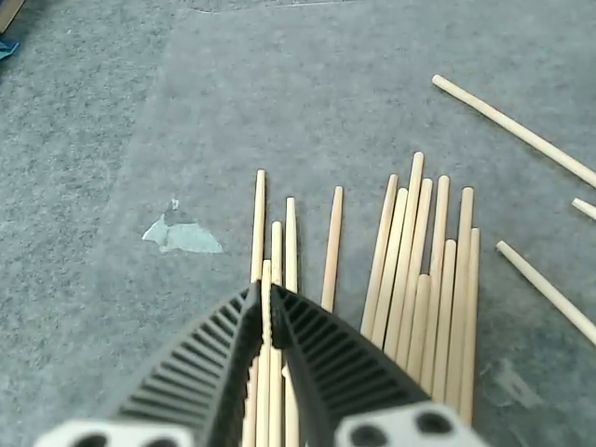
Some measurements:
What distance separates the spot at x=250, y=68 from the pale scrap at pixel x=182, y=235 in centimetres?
13.3
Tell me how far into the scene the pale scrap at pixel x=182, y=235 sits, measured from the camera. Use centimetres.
23.9
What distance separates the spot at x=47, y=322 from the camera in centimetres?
22.5
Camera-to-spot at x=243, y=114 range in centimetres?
27.7
